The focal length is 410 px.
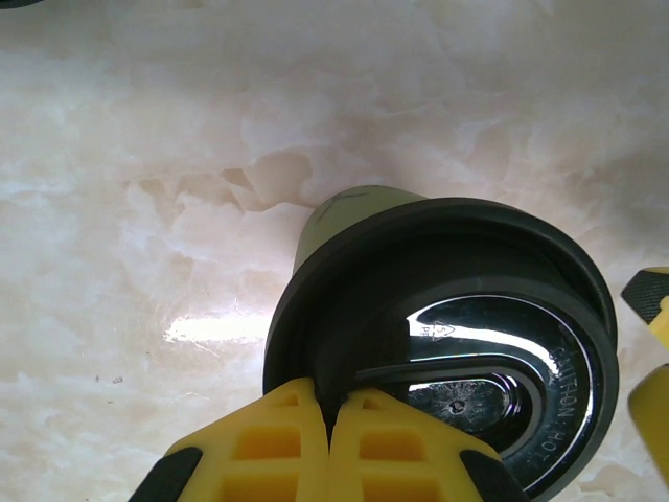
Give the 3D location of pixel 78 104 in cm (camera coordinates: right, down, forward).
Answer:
(-10.2, -6.2, 16.7)

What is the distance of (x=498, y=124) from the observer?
19.4cm

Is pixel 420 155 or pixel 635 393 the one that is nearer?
pixel 635 393

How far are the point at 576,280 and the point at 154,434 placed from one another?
0.218 m

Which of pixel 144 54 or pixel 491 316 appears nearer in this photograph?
pixel 491 316

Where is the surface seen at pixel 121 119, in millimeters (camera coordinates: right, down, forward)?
(-86, -56, 171)

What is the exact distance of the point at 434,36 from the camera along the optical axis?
178mm

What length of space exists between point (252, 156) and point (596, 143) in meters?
0.170

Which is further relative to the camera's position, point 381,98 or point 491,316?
point 381,98

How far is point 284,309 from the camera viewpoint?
0.291 feet

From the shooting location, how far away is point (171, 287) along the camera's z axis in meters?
0.197

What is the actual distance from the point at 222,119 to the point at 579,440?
16.8 centimetres

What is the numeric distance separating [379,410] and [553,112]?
7.19 inches

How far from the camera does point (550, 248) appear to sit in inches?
3.58

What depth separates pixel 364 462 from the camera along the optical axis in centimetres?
6.1

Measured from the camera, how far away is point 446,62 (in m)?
0.182

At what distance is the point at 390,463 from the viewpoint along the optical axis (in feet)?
0.201
